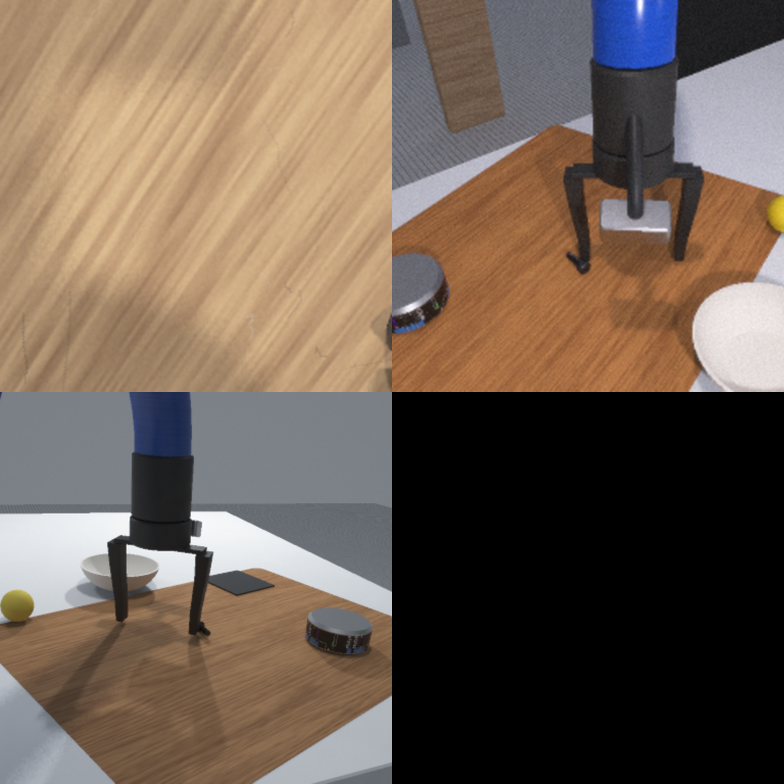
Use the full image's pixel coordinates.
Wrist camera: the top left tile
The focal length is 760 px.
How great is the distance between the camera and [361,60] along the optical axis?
0.116m

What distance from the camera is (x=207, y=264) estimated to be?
12.3 cm

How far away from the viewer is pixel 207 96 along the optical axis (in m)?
0.114

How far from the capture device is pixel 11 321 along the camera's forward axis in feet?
0.397

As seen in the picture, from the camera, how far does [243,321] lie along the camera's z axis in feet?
0.416
